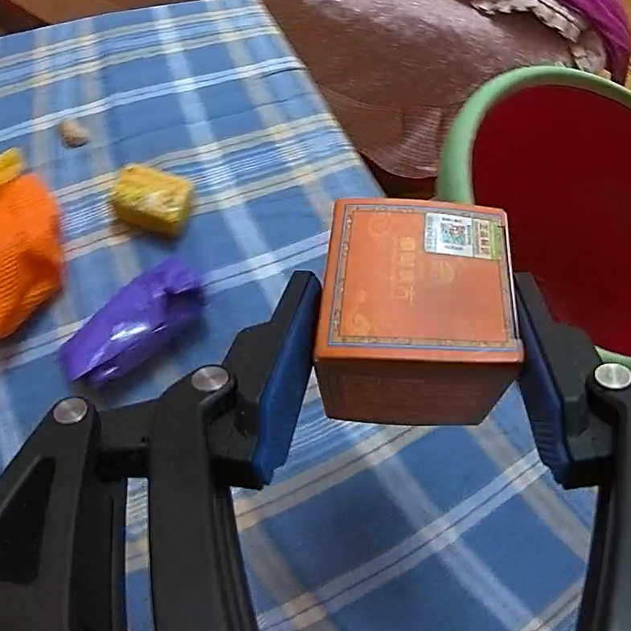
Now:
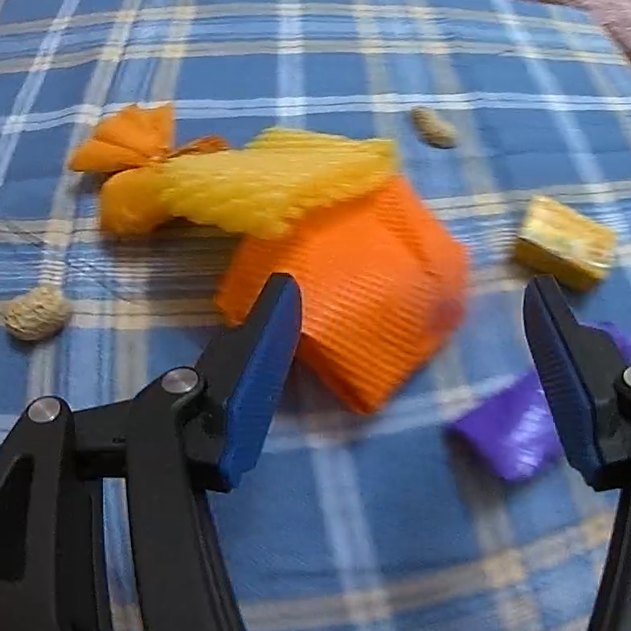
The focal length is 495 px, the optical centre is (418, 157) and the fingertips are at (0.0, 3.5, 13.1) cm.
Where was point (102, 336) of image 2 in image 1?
out of view
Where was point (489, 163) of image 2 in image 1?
[110, 149]
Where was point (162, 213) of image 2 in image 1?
out of view
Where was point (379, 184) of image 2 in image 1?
[4, 181]
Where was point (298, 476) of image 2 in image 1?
out of view
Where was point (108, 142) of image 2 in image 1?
out of view
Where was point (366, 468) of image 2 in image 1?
[15, 389]
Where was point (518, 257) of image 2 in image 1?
[121, 218]
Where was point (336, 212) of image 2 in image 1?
out of view
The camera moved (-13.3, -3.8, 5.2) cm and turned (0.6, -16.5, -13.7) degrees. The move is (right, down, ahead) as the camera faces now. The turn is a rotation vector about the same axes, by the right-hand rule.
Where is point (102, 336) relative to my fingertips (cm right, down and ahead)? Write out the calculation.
Match in image 1: out of view, so can't triangulate
Depth ≈ 14.5 cm
Right of the camera ≈ -11.5 cm
Down from the camera ≈ 6.5 cm
From the fingertips = (right, down, depth) - fingertips = (-11.5, 6.5, 14.5) - (0.0, 3.5, 13.1) = (-11.5, 3.0, 1.4) cm
Between the fingers? no
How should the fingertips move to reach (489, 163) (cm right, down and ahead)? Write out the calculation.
Match in image 1: (110, 149)
Lens distortion: too large to triangulate
Depth ≈ 24.2 cm
Right of the camera = (x - centre x) · depth / focal length = (489 - 418) · 24.2 / 495 = 3.5 cm
Down from the camera = (y - centre y) · depth / focal length = (163 - 157) · 24.2 / 495 = 0.3 cm
From the fingertips = (right, down, depth) - fingertips = (3.5, 0.3, 24.2) - (0.0, 3.5, 13.1) = (3.5, -3.2, 11.1) cm
Between the fingers? no
